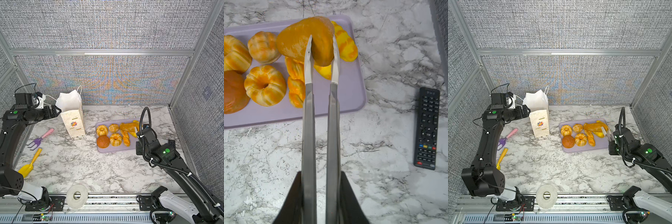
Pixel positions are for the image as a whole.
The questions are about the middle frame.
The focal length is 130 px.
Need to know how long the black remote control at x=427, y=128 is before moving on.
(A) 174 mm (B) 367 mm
A
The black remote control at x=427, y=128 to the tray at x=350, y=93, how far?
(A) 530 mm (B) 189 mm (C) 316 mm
B
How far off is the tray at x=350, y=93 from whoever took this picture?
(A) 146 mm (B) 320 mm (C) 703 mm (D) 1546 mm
B
